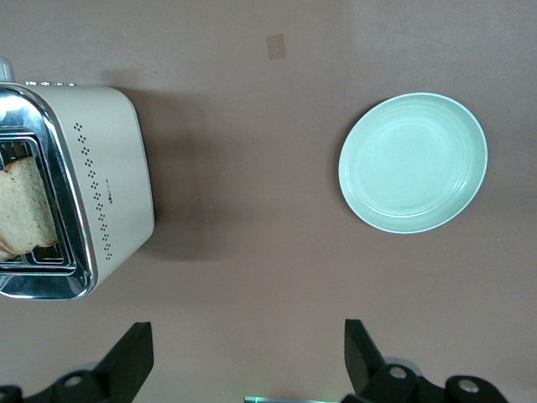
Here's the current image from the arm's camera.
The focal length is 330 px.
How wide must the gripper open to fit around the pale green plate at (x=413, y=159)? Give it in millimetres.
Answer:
approximately 198 mm
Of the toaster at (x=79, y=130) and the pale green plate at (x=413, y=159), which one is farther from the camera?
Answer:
the pale green plate
